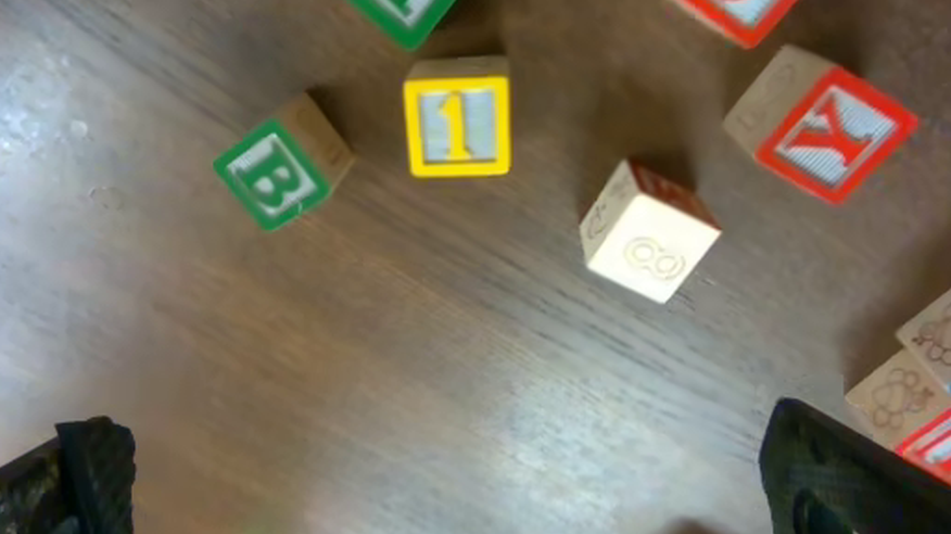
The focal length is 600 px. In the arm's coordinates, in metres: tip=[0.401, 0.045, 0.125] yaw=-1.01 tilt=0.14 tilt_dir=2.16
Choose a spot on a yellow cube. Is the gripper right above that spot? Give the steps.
Yellow cube: pixel (456, 121)
Going straight down, the gripper lands at: (480, 163)
Gap right in the picture ≈ -0.006 m
Gap up in the picture ≈ 0.024 m
Picture right, in the arm's axes = (cos(yaw), sin(yaw)) = (cos(-1.01), sin(-1.01)) = (0.532, -0.847)
Picture up, in the arm's axes = (-sin(yaw), cos(yaw)) = (0.847, 0.532)
Move = gap right · picture right + gap up · picture up = -0.006 · (0.532, -0.847) + 0.024 · (0.847, 0.532) = (0.017, 0.018) m
Goal = tip + move = (0.401, 0.045) + (0.017, 0.018) = (0.418, 0.063) m
Length of the move = √(0.017² + 0.018²) = 0.025 m
Lined up (within 0.02 m)? 0.025 ≥ 0.02, so no
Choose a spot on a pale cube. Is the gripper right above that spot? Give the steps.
Pale cube: pixel (649, 234)
Going straight down, the gripper lands at: (480, 163)
Gap right in the picture ≈ 0.054 m
Gap up in the picture ≈ -0.008 m
Picture right, in the arm's axes = (cos(yaw), sin(yaw)) = (cos(-1.01), sin(-1.01)) = (0.532, -0.847)
Picture up, in the arm's axes = (-sin(yaw), cos(yaw)) = (0.847, 0.532)
Move = gap right · picture right + gap up · picture up = 0.054 · (0.532, -0.847) + (-0.008) · (0.847, 0.532) = (0.022, -0.050) m
Goal = tip + move = (0.401, 0.045) + (0.022, -0.050) = (0.423, -0.005) m
Length of the move = √(0.022² + (-0.050)²) = 0.055 m
Lined up (within 0.02 m)? 0.055 ≥ 0.02, so no
